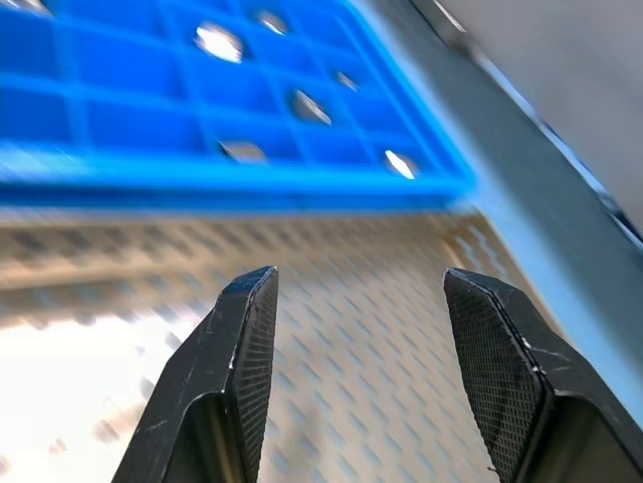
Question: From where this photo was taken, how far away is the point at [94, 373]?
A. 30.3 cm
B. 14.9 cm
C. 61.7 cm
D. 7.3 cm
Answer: B

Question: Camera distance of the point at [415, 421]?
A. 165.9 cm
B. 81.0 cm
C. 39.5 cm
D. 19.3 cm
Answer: D

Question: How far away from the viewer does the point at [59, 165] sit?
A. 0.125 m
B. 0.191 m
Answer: A

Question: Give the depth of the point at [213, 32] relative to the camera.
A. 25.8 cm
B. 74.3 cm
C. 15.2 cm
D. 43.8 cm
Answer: A

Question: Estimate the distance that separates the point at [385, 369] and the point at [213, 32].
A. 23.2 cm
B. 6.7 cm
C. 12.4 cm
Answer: A

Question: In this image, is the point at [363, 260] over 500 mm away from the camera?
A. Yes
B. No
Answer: B

